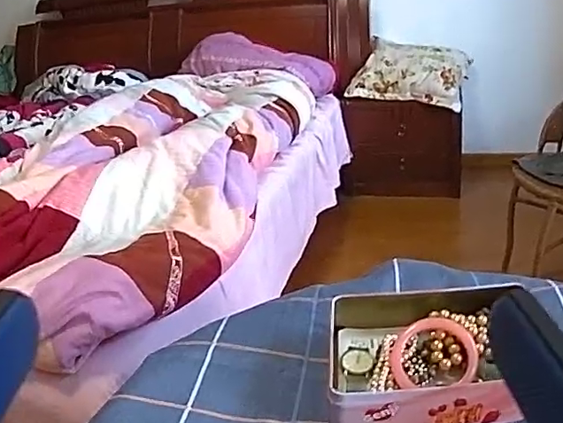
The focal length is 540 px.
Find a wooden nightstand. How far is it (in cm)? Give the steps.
Position in the image: (405, 148)
Endpoints: (400, 194), (402, 102)
Span in the image = √((402 − 400)² + (194 − 102)²) = 92 px
Actual span ≈ 41.1 cm
Depth = focal length × actual span ÷ span in the image = 540 × 41.1 ÷ 92 = 241.2 cm
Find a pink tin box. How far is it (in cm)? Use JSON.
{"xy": [361, 317], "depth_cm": 51.8}
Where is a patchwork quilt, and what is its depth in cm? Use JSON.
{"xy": [125, 213], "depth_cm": 101.9}
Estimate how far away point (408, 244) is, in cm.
193.2
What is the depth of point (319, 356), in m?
0.490
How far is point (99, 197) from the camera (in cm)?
103.5
